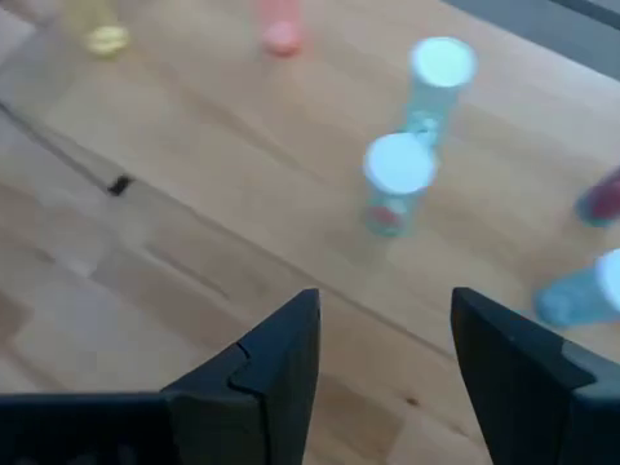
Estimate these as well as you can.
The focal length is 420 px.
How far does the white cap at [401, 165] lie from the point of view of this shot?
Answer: about 16.3 centimetres
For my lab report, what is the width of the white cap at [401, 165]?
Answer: about 2.6 centimetres
